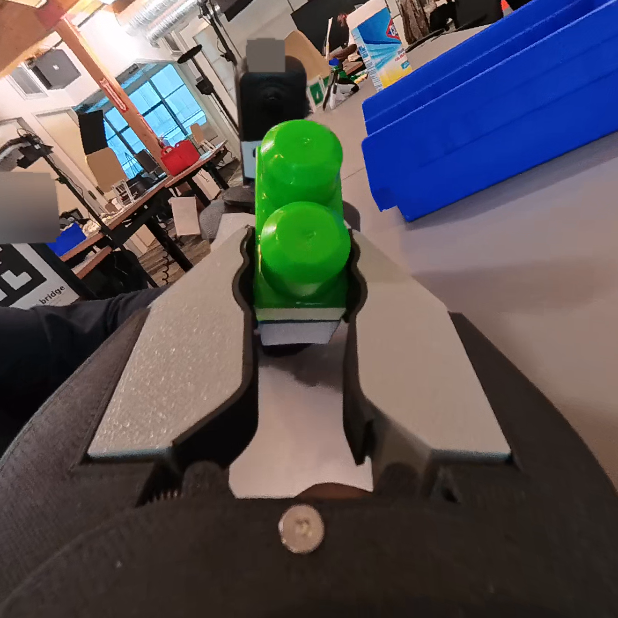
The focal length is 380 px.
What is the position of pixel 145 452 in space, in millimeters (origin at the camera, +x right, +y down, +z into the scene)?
(-27, 23, 65)

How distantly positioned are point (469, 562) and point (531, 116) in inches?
14.38

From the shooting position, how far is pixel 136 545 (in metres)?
0.051

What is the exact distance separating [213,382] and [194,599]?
0.116 ft

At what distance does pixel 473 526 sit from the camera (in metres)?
0.054

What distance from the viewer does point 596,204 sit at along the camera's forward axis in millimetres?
266

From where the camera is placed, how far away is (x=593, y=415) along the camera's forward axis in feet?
0.570

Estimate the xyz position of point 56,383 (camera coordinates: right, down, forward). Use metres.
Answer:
(-0.283, 0.079, 0.424)

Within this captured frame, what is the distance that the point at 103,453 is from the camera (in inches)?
2.54

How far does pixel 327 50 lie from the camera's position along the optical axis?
378.2 cm

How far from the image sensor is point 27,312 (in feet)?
1.392

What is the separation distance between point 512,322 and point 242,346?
200 millimetres

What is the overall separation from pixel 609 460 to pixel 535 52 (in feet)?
0.945

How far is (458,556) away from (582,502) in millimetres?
24

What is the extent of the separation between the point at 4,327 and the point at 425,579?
1.594 feet

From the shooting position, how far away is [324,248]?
0.345ft

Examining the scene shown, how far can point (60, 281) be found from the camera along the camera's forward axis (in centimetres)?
77.0

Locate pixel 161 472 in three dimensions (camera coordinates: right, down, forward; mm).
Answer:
(-24, 26, 65)
